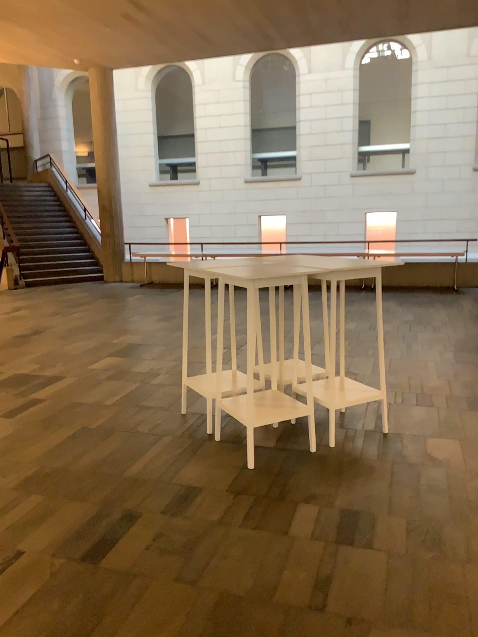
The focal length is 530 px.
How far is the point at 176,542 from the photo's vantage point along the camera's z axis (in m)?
2.47

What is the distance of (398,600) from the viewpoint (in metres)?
2.08

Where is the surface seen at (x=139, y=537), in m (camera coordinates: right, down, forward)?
(-0.47, 1.07, 2.51)

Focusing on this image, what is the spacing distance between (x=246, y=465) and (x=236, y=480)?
0.13m

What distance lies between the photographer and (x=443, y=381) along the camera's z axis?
4.57m

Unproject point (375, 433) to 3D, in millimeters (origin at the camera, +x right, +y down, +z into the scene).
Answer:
(947, 834, 3631)

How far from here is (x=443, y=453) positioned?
130 inches

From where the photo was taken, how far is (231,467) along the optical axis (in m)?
3.23

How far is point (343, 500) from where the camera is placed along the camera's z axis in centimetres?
281

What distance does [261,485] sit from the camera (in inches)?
118

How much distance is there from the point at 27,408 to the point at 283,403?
2.13 meters

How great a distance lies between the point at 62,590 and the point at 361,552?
1.29 metres

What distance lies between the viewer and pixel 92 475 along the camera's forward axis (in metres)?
3.13

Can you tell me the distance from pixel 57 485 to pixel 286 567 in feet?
4.77

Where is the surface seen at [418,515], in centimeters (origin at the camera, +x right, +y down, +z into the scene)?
(90, 102, 264)

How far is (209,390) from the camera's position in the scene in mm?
3627

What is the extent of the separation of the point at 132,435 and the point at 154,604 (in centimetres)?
169
